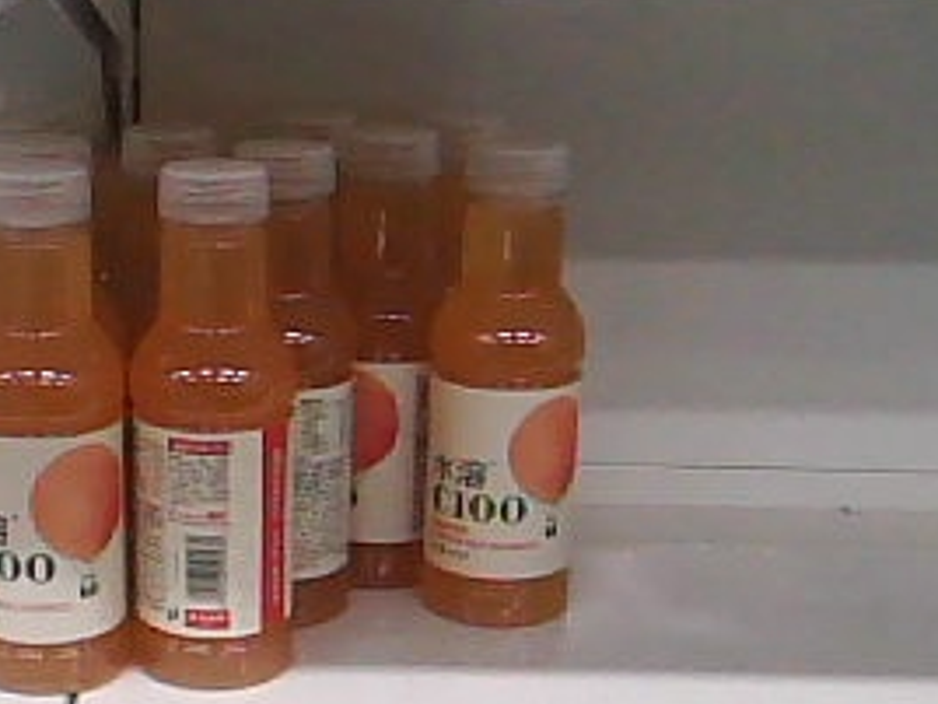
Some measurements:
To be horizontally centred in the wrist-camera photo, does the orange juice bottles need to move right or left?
right
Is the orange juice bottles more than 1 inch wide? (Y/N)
Y
